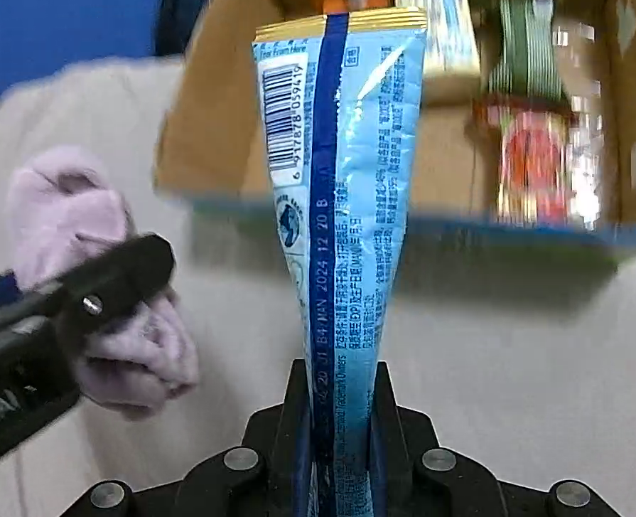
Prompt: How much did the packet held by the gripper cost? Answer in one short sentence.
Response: The photo doesn't show a price, so I can't tell what it cost.

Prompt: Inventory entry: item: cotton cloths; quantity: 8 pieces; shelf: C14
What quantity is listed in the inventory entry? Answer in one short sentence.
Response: The listed quantity is 8 pieces.

Prompt: How far does the long light-blue snack packet located at (342, 235) lie from the point of view of this shot? Give it in m.
Response: Approximately 0.090 m

Prompt: Please tell me whether the point at (578, 473) or the point at (483, 77) is farther from the camera.
Response: The point at (483, 77)

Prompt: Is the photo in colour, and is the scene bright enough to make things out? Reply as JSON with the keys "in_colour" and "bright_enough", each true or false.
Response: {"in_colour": true, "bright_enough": true}

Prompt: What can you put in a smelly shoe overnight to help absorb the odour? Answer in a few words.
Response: Baking soda

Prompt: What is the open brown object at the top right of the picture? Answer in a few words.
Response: A cardboard box

Prompt: what is distance of the point at (522, 91) to the camera
Give it in m.
Response: Approximately 0.315 m

Prompt: Please tell me the depth of the point at (488, 84) as seen from the camera. Give it in m.
Response: Approximately 0.334 m

